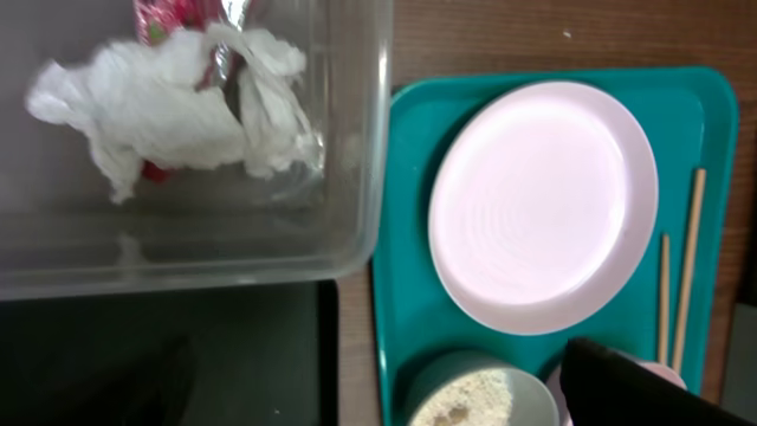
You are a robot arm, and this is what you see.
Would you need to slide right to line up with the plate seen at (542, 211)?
yes
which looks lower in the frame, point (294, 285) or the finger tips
In the frame, the finger tips appear lower than point (294, 285).
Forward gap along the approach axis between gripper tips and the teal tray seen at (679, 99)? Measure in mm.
It's 245 millimetres.
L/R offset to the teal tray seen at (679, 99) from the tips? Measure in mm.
Estimate: 241 millimetres to the right.
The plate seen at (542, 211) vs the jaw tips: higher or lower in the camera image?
In the camera image, the plate seen at (542, 211) appears higher than the jaw tips.
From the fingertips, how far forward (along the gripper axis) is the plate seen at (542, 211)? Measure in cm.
It's 19 centimetres.
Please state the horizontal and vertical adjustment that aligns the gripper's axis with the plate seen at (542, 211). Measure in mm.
Move 125 millimetres to the right and 55 millimetres down.
